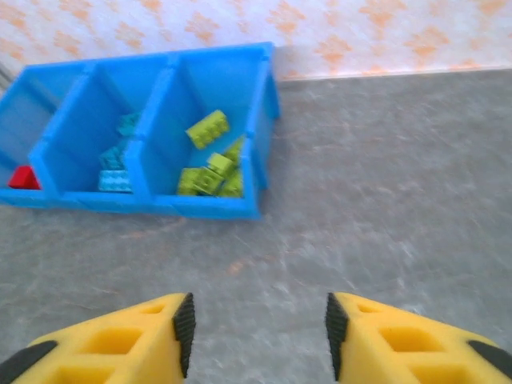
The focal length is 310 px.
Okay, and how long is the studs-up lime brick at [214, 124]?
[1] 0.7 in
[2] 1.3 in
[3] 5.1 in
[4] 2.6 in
[4] 2.6 in
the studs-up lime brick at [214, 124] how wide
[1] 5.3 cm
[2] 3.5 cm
[2] 3.5 cm
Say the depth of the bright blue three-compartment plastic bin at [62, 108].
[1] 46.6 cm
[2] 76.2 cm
[1] 46.6 cm
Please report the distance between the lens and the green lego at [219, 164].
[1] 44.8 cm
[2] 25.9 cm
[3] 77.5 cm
[1] 44.8 cm
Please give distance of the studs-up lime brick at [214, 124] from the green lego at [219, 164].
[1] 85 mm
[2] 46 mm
[1] 85 mm
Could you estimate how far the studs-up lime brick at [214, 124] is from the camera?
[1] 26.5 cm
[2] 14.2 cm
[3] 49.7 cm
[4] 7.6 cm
[3] 49.7 cm
